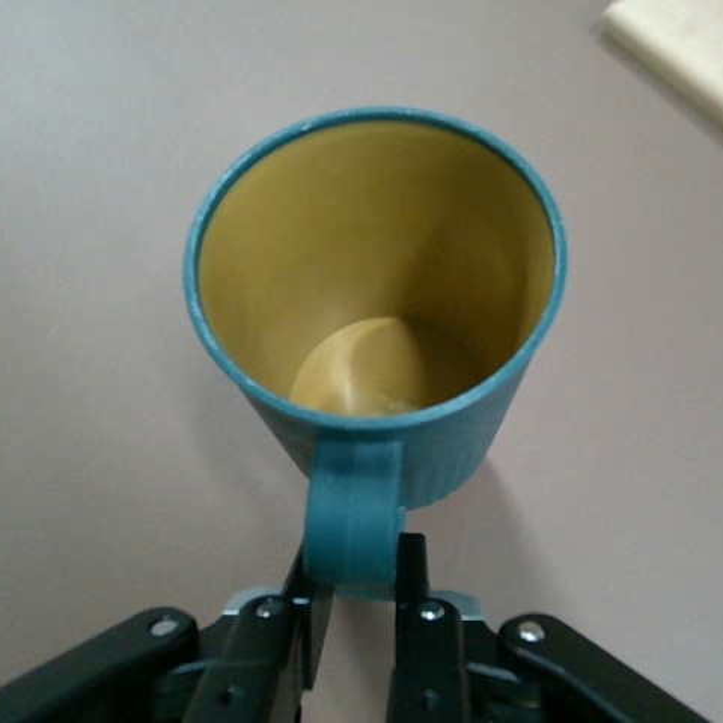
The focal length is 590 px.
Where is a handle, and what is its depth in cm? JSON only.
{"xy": [354, 512], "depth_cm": 10.6}
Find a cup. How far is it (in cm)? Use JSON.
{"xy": [377, 255], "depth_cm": 16.9}
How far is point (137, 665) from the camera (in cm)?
10.1
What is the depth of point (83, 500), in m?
0.243
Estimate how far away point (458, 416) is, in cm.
10.9
